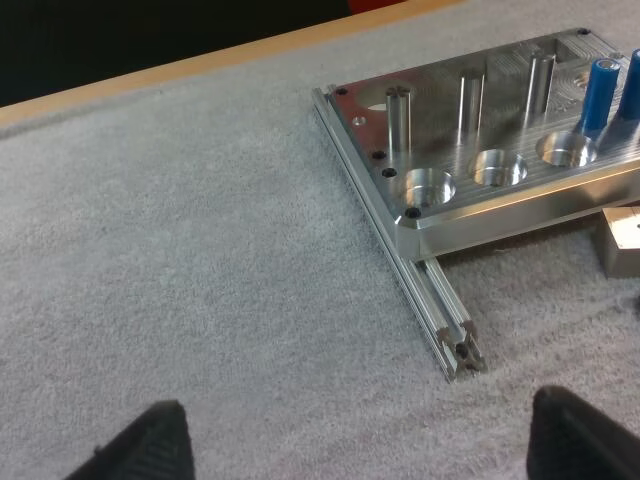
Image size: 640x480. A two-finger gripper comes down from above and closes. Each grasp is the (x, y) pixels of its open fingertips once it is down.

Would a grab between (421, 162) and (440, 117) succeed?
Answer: No

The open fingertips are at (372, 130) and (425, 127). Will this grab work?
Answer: Yes

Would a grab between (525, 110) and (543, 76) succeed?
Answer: Yes

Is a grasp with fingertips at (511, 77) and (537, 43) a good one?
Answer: No

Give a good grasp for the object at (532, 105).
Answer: [[519, 79], [554, 107]]

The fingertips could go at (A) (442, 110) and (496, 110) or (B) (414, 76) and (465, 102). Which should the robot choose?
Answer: A

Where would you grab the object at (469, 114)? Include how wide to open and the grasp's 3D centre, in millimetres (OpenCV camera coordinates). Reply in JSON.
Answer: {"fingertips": [[442, 111], [496, 111]], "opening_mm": 38, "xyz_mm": [101, -103, 451]}

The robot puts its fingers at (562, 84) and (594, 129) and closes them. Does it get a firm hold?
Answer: No

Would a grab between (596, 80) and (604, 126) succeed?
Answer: Yes

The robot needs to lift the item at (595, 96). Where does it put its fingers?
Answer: [[564, 107], [632, 105]]

